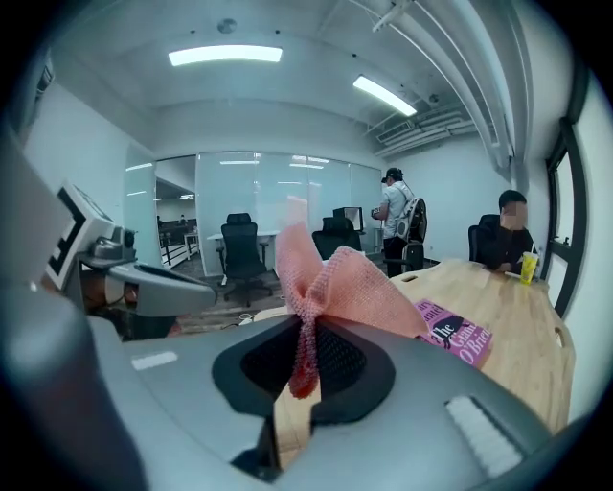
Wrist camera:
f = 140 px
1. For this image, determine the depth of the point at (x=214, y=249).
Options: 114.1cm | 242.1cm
242.1cm
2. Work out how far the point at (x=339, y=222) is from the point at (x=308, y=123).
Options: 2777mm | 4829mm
2777mm
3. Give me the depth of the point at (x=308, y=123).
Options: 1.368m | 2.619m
2.619m
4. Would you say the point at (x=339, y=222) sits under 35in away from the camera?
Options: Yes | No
No
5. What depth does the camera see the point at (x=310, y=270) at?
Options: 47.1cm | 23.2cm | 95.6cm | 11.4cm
11.4cm
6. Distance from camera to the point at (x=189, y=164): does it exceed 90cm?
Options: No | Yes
Yes
